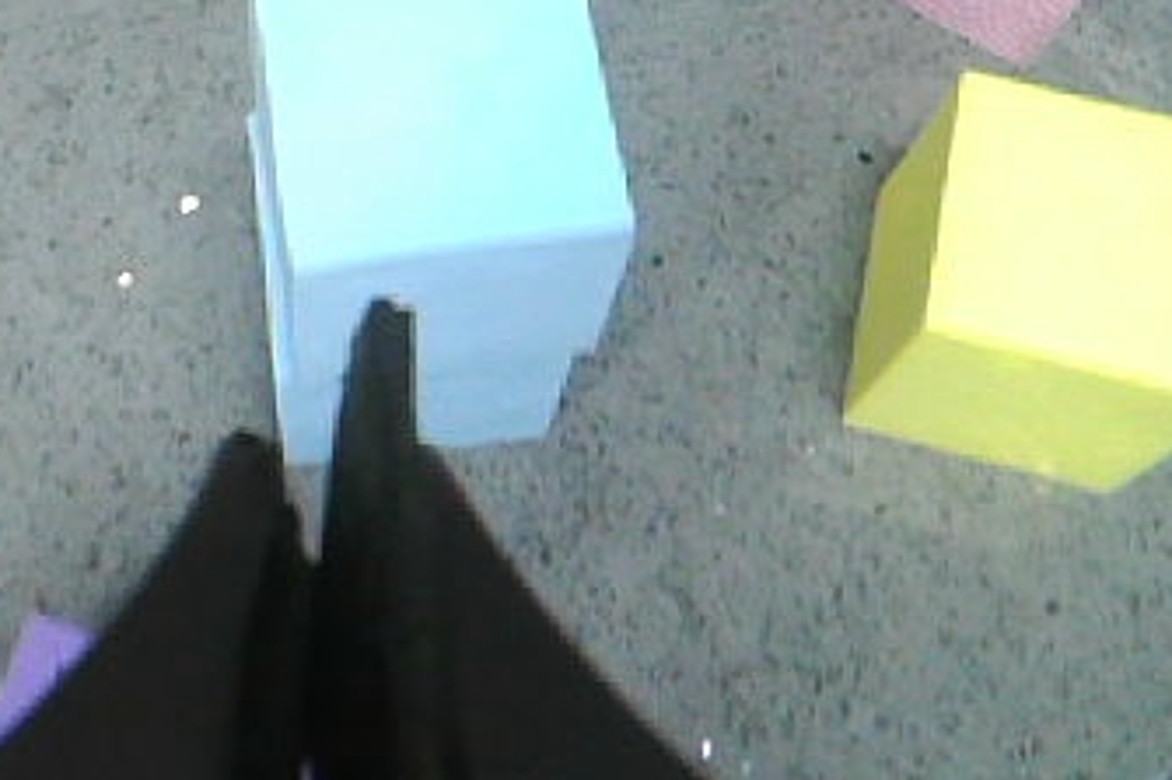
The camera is 37.3 cm above the table.
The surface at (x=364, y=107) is 12.0 cm above the table.
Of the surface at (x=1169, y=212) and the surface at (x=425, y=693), the surface at (x=425, y=693) is higher.
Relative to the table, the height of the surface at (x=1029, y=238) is 6.2 cm.
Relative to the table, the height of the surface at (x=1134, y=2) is 0.0 cm.
